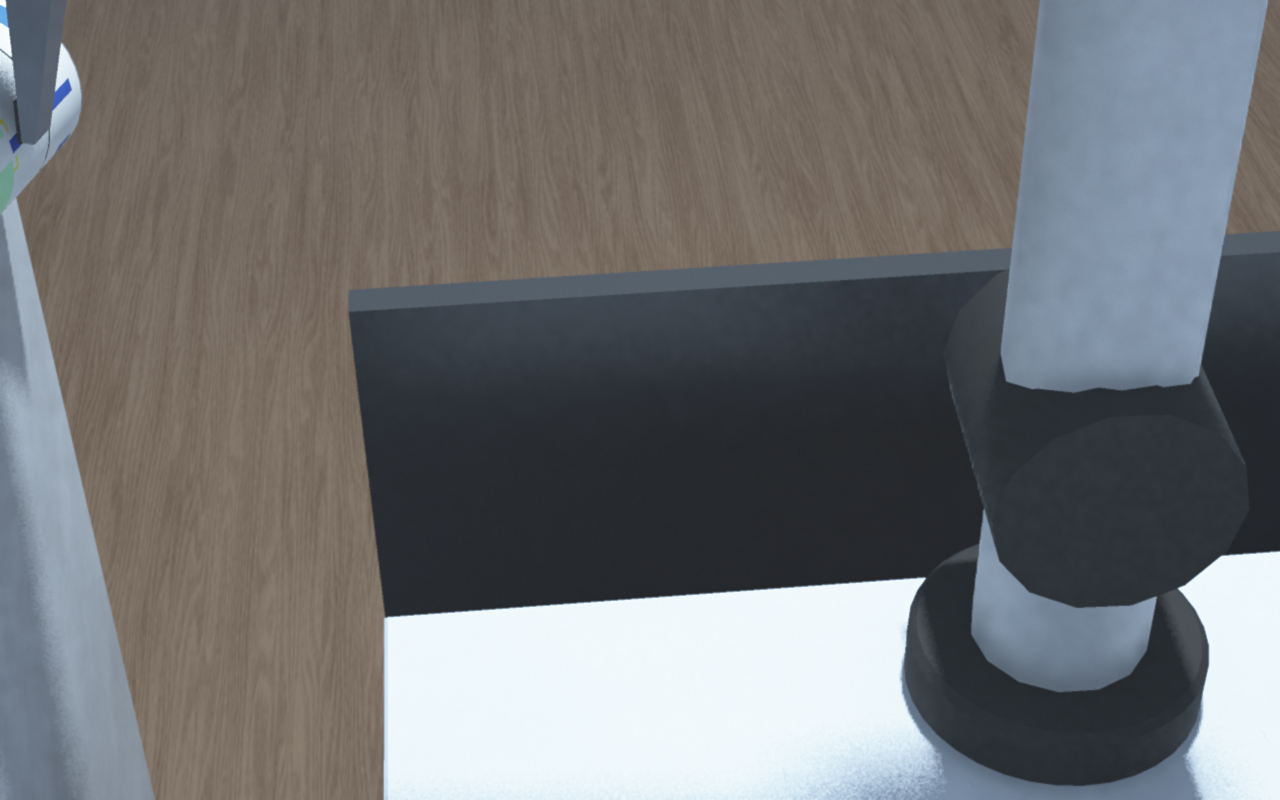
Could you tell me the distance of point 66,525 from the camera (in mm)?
975

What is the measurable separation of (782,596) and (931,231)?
1.642 metres

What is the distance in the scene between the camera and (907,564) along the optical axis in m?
1.257

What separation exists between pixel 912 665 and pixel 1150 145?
314 mm

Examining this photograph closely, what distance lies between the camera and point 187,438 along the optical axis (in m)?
2.360

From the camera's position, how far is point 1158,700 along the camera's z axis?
97.5 centimetres

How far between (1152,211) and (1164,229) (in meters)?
0.011

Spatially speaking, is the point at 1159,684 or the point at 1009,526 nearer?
the point at 1009,526

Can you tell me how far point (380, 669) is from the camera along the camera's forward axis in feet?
6.806

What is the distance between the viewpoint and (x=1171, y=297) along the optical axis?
84.4cm

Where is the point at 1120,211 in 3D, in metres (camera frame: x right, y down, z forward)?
(0.186, -0.073, 0.818)

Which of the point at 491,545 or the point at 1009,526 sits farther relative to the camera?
the point at 491,545

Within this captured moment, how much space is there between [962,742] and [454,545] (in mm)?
351

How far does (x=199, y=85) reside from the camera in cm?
298.0

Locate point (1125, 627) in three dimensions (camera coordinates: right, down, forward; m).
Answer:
(0.221, 0.104, 0.963)

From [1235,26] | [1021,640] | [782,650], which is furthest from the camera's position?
[782,650]

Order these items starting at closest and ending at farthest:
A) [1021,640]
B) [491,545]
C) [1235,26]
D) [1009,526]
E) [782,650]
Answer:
[1235,26], [1009,526], [1021,640], [782,650], [491,545]

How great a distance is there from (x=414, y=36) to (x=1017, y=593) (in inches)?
89.39

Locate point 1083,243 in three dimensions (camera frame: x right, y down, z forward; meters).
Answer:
(0.175, -0.062, 0.833)

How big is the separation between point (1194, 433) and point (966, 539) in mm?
393

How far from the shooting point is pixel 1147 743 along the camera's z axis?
969 mm

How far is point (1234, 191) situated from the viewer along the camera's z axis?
107.56 inches

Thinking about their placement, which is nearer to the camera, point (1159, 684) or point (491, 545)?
point (1159, 684)
